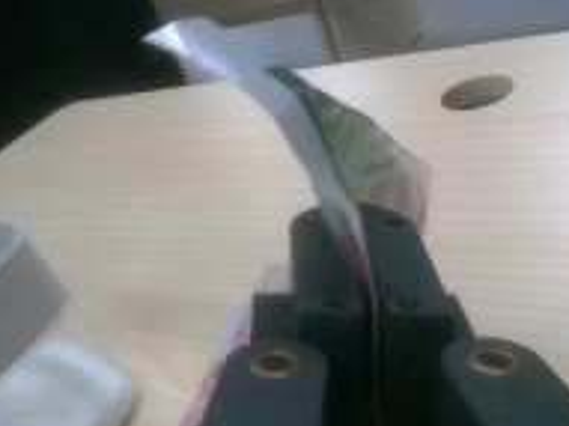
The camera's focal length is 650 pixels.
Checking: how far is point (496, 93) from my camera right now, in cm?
43.4 cm.
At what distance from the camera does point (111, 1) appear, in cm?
Looks like 149.7 cm.
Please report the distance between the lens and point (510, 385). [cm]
Close to 6.6 cm.
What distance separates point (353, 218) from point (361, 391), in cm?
About 2.5 cm.
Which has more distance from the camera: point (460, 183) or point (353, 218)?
It's point (460, 183).
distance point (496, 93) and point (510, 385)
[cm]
roughly 40.0 cm
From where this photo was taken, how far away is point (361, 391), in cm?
I'd estimate 7.9 cm.
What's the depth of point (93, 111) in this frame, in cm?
I'd say 71.7 cm.
